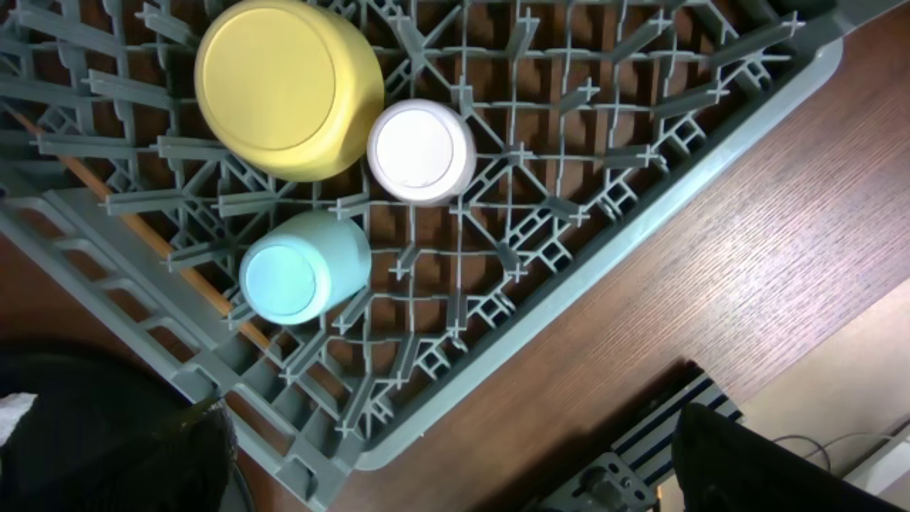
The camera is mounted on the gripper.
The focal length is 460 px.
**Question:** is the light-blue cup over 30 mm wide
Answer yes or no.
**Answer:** Yes.

